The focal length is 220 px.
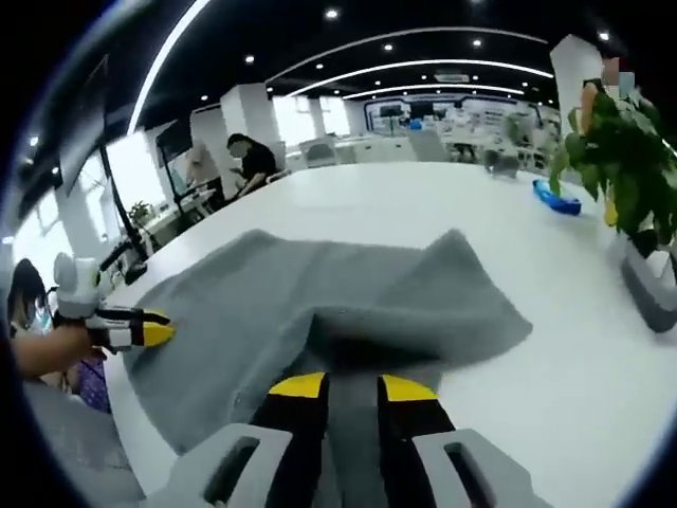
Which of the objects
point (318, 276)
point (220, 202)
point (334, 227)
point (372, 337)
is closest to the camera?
point (372, 337)

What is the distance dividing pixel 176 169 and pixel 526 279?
2298 millimetres

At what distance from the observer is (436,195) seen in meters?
0.47

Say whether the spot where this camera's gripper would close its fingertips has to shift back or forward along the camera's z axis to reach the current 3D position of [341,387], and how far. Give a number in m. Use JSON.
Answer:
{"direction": "forward", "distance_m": 0.023}

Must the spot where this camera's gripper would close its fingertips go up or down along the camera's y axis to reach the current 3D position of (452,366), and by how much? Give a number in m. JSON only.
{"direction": "down", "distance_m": 0.022}

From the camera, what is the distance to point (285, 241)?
1.294ft

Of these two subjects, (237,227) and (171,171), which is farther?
(171,171)

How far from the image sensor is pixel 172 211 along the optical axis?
1659 mm

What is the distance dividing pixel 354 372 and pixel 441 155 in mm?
1871

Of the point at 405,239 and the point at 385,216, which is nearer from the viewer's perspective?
the point at 405,239

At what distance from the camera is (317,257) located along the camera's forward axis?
0.33 meters

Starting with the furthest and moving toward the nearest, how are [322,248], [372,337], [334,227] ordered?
[334,227]
[322,248]
[372,337]

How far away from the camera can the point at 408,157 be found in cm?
212.7

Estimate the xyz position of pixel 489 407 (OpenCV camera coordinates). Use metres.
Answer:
(0.103, 0.100, 0.115)

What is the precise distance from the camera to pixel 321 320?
0.16m

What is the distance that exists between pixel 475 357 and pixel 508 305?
7.4 centimetres

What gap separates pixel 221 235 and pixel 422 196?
1.681ft

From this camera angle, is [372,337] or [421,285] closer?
[372,337]

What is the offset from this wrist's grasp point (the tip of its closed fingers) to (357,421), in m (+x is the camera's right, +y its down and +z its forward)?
(-0.004, 0.050, 0.001)

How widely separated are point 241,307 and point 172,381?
0.13m

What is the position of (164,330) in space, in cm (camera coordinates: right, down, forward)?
(-23.9, 8.1, 21.3)

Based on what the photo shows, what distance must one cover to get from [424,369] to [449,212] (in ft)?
1.07

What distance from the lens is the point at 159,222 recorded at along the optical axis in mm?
1520

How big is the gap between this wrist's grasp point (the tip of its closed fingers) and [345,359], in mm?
41

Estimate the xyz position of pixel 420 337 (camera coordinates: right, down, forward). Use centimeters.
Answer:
(5.5, 5.1, 15.6)

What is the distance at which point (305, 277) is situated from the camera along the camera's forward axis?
289 millimetres

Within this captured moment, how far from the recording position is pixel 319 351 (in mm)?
162
